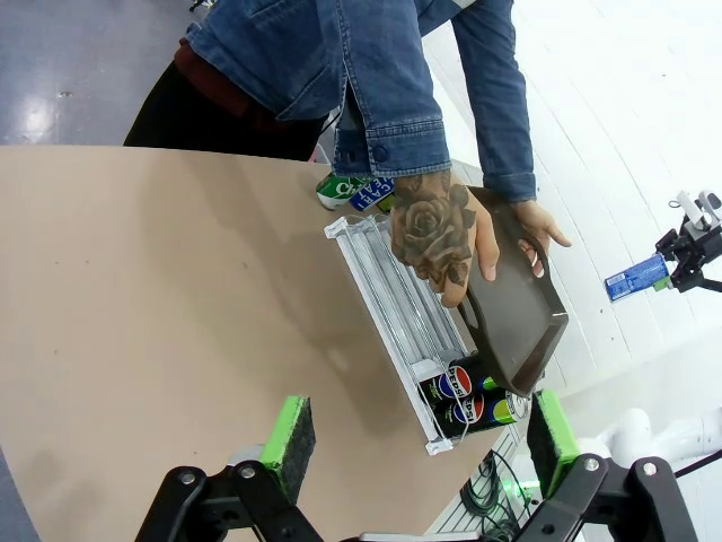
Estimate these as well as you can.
Question: Camera-to-spot at column 256, row 271 range (mm)? Number only.
Answer: 486

Question: Can you measure the spot at column 50, row 410 to the spot at column 609, row 403 (mm)? Number only.
Answer: 2193

Question: Please tell me the depth of the spot at column 704, row 208 as seen from the camera. I need it in mm. Number only.
Answer: 528

